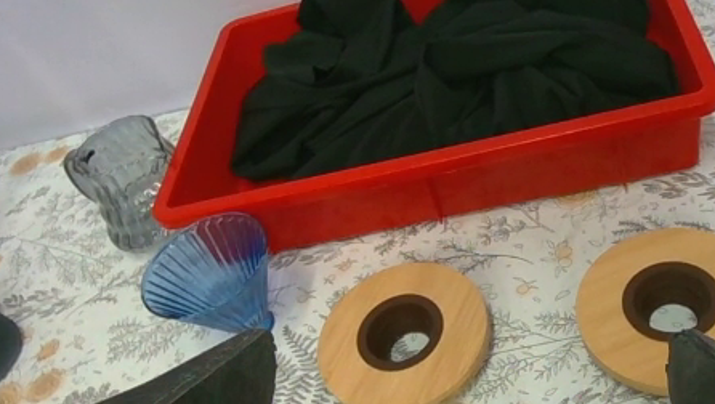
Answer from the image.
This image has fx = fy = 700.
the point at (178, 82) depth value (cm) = 85
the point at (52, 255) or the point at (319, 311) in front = point at (319, 311)
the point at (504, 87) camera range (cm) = 53
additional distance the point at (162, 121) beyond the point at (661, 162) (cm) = 34
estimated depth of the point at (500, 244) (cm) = 52
